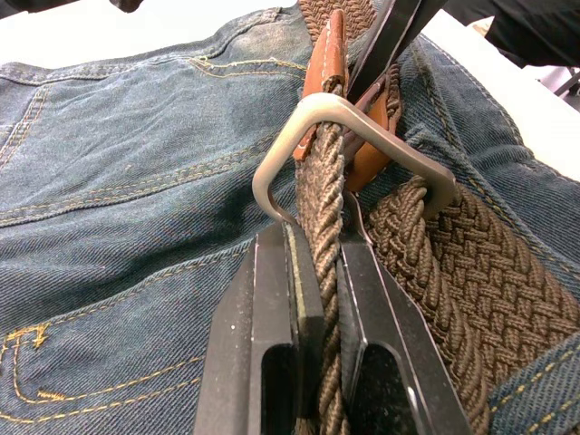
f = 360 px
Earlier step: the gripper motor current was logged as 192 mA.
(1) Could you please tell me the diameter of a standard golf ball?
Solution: About 43 mm
(2) point 212,142 or point 431,285 nearer to camera
Solution: point 431,285
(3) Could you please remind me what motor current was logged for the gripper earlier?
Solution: 192 mA
(4) Estimate how far point 530,338 lies from the braided belt near 319,217 in the physical scene. Answer in cm. Just the number.
Solution: 5.7
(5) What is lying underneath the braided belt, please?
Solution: Blue denim jeans
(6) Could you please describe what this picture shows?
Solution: A dark gripper is pinching a brown braided belt with a metal buckle and tan leather parts, over blue denim jeans on a white surface.
(7) Is the braided belt near 319,217 more in the foreground than point 285,51?
Solution: yes
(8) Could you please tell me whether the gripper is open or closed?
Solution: The gripper is closed on the item between its fingers.
